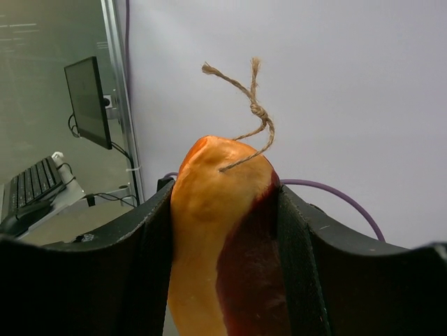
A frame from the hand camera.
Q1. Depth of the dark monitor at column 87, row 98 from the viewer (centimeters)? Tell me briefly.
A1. Around 74.0 cm.

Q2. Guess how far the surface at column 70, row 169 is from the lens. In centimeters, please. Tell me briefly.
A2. Roughly 77.2 cm from the viewpoint.

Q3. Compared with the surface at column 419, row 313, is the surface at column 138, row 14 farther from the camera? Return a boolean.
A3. True

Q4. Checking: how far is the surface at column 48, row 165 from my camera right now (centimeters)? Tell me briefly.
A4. Its depth is about 80.6 cm.

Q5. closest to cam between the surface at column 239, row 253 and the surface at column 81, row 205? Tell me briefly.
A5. It looks like the surface at column 239, row 253 is nearer.

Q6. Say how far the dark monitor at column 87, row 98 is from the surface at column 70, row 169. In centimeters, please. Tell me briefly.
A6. About 20.8 cm, straight-line.

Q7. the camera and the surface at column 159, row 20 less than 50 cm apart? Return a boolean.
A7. False

